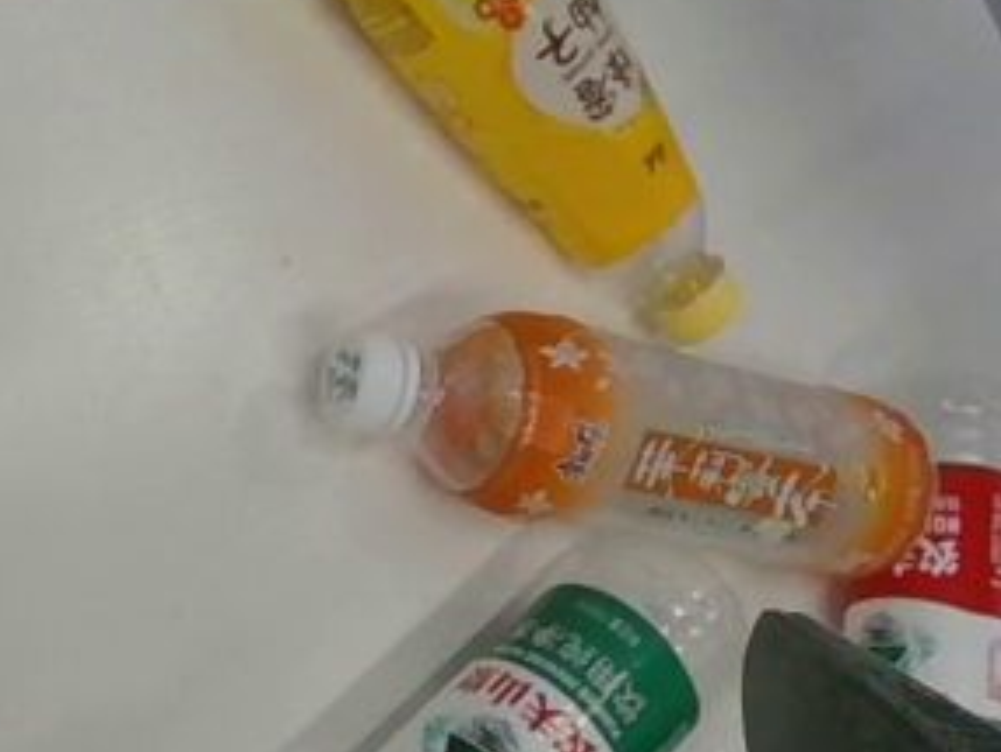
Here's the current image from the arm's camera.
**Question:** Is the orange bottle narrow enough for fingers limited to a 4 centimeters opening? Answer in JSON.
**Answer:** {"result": false}

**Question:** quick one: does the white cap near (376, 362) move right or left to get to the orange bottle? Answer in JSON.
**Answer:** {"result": "right"}

